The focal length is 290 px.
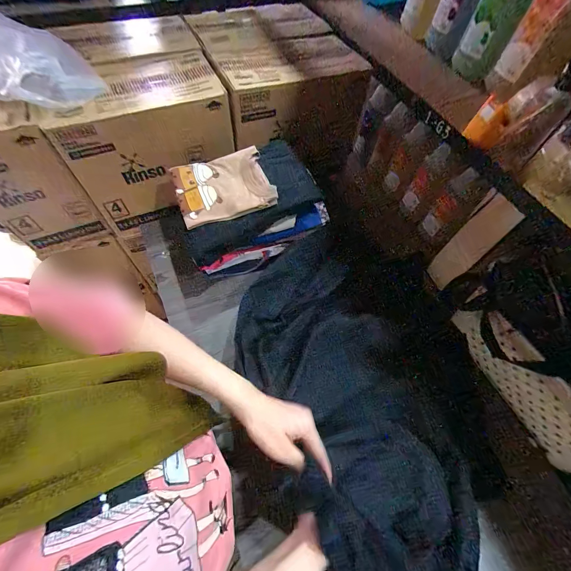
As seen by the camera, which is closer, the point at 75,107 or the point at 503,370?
the point at 75,107

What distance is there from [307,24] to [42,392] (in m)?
1.11

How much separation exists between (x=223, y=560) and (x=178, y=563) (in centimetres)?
11.0

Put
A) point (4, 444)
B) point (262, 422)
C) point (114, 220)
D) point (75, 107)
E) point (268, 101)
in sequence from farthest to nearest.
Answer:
point (114, 220), point (268, 101), point (75, 107), point (262, 422), point (4, 444)

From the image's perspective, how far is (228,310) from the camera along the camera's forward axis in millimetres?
706

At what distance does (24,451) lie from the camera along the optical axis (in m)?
0.18

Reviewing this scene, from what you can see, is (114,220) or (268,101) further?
(114,220)

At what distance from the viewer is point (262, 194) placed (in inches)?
25.05

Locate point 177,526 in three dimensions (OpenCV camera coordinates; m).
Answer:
(-0.096, 0.212, 0.260)

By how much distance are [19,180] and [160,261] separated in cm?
33.2

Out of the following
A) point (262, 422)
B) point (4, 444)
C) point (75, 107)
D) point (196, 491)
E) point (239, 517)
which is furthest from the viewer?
point (75, 107)

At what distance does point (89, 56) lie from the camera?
0.68m

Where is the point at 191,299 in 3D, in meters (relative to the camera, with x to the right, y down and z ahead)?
(-0.230, 0.035, 0.715)

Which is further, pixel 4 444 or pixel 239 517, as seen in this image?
pixel 239 517

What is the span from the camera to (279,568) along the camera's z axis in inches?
13.79

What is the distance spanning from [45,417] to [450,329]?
94.1 cm

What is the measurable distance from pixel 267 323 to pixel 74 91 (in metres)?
0.64

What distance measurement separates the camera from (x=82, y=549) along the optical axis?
0.20 m

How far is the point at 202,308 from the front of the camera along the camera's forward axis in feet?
2.32

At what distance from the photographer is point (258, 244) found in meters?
0.71

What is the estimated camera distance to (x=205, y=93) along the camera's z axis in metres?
0.67

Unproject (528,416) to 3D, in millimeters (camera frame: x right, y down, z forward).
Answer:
(643, 348, 779)

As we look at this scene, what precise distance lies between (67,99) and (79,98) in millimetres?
23
